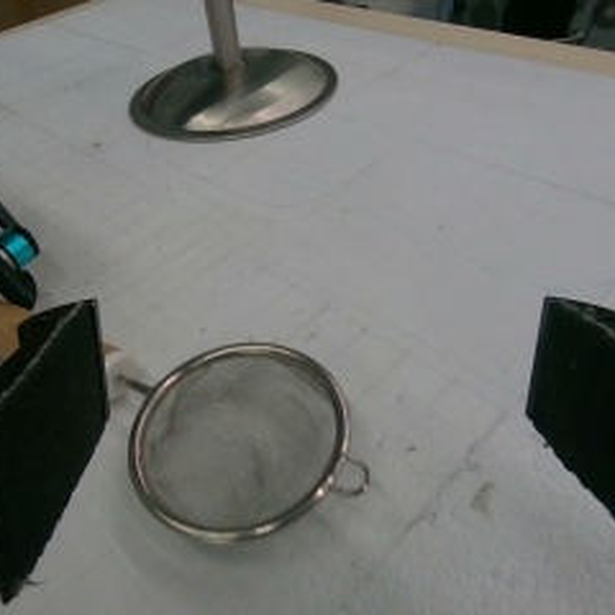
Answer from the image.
The breadth of the strainer at (242, 424) is about 72 millimeters.
The estimated depth of the strainer at (242, 424) from the camera is 193 millimeters.
